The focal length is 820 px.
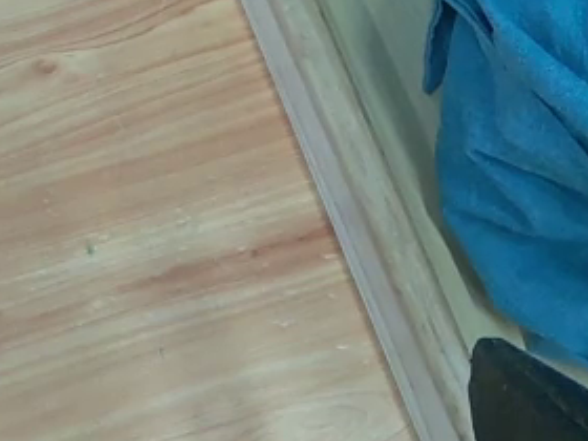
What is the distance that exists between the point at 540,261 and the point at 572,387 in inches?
8.68

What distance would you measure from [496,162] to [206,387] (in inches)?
5.75

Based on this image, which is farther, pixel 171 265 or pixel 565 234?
pixel 171 265

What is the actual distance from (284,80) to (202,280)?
0.095 m

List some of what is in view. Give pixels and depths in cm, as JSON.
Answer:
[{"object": "wooden rail", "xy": [330, 156], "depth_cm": 33.2}]

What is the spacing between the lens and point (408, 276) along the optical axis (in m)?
0.305

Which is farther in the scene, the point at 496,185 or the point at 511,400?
the point at 496,185

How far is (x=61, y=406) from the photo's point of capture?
1.070 ft

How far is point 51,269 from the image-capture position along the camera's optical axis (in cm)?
34.2

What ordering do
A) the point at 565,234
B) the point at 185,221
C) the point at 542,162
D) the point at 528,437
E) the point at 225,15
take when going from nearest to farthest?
the point at 528,437 → the point at 542,162 → the point at 565,234 → the point at 185,221 → the point at 225,15

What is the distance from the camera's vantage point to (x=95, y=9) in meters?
0.381

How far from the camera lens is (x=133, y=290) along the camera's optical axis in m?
0.344

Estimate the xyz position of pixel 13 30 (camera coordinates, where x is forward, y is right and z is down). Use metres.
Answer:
(0.373, -0.129, -0.087)

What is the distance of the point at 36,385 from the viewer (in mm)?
327

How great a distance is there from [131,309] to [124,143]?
2.96 inches

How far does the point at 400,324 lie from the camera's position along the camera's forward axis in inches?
12.42

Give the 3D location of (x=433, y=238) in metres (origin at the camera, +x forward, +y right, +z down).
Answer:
(0.359, 0.061, 0.008)

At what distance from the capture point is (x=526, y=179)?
30.6 centimetres
